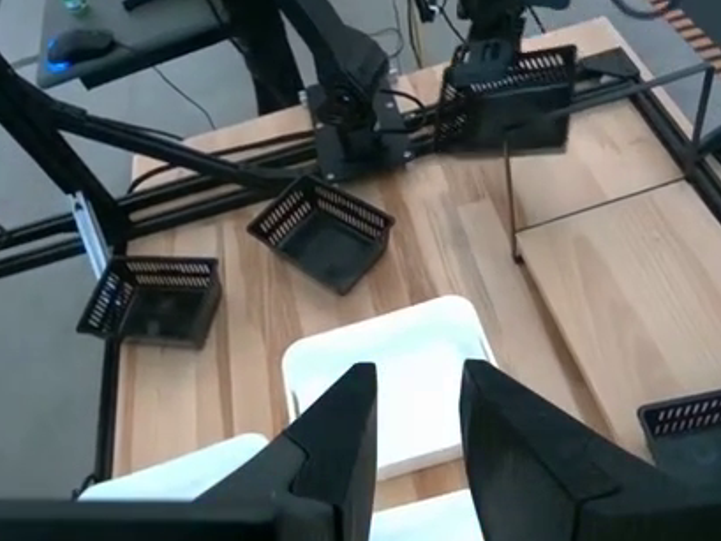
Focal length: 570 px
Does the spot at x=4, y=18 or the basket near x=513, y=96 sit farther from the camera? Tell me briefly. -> The spot at x=4, y=18 sits farther back.
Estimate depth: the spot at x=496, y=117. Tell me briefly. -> 55.6 cm.
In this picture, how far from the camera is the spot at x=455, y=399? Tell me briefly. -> About 58.7 cm from the camera.
